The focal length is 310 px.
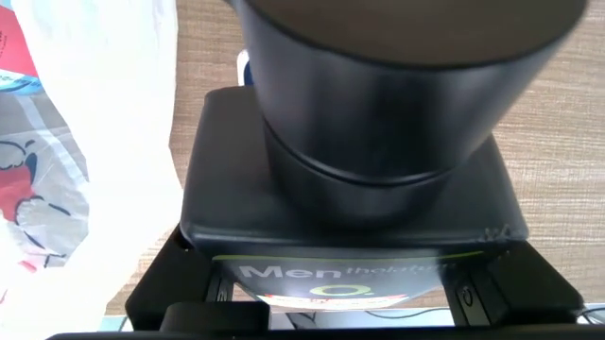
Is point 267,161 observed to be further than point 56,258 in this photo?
No

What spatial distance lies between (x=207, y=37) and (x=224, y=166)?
205mm

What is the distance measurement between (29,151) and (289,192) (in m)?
0.25

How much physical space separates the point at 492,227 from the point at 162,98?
22.3cm

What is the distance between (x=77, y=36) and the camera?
0.564 feet

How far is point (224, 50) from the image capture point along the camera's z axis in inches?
9.61

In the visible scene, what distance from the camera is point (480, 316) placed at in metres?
0.08

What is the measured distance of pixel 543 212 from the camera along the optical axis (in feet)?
0.94

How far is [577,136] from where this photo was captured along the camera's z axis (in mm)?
282

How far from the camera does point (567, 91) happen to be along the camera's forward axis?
27.6 centimetres

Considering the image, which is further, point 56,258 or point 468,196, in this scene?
point 56,258

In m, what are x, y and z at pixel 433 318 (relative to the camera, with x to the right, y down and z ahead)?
(0.118, 0.135, 0.276)

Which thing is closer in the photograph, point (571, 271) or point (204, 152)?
point (204, 152)

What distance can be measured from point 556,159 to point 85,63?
0.38 m

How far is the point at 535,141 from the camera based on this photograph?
10.98 inches

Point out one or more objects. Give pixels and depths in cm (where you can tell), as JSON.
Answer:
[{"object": "black bottle", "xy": [378, 161], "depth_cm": 4.8}, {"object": "shopping bag", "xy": [84, 143]}]

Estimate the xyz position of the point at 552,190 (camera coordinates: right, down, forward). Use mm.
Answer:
(232, 20, 286)

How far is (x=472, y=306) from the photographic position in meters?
0.08
